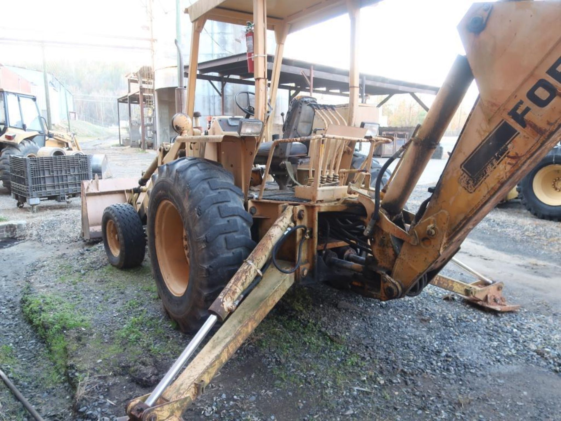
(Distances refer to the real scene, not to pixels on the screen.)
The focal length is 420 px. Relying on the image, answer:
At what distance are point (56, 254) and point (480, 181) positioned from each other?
496 centimetres

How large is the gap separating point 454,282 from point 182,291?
7.00 ft

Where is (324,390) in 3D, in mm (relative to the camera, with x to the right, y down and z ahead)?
(256, 1056, 2488)

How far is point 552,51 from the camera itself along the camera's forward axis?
66.1 inches

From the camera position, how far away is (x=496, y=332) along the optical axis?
321cm

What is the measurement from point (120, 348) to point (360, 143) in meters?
3.09

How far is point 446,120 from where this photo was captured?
2.17 metres

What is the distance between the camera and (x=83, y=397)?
2395 mm

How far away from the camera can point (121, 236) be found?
14.3 feet

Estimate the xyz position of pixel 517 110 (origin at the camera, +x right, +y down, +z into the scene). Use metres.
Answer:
(1.02, -0.43, 1.83)

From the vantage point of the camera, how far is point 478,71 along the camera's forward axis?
1.90 meters

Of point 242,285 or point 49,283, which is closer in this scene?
point 242,285

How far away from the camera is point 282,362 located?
2768 mm

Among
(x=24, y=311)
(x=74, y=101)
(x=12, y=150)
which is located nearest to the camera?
(x=24, y=311)

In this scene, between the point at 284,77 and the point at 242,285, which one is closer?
the point at 242,285

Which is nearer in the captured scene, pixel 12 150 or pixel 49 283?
pixel 49 283

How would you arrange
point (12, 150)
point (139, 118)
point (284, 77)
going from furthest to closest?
point (139, 118), point (284, 77), point (12, 150)

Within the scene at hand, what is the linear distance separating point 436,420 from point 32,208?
27.6ft

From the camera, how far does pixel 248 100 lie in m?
3.77

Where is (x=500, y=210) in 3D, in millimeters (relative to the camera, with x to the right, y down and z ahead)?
(4356, 9, 8375)

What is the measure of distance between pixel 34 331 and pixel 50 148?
23.2ft

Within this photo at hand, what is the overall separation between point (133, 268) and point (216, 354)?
2800mm

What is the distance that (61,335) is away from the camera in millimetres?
3070
